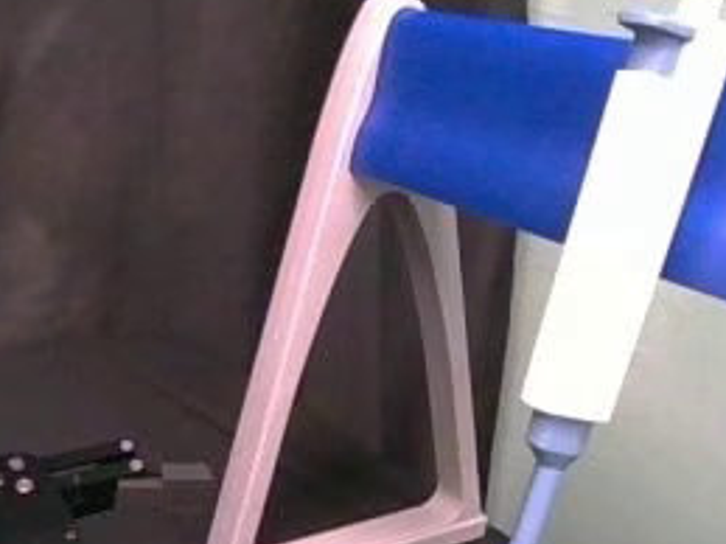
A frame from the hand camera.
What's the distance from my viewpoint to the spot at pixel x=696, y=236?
Roughly 340 mm
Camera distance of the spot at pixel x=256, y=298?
Roughly 868 mm
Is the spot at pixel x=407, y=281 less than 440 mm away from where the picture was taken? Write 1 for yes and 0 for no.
0
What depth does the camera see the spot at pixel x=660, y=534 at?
Roughly 885 mm
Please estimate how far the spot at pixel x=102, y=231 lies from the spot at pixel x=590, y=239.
Roughly 531 mm
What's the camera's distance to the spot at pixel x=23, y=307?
Roughly 780 mm
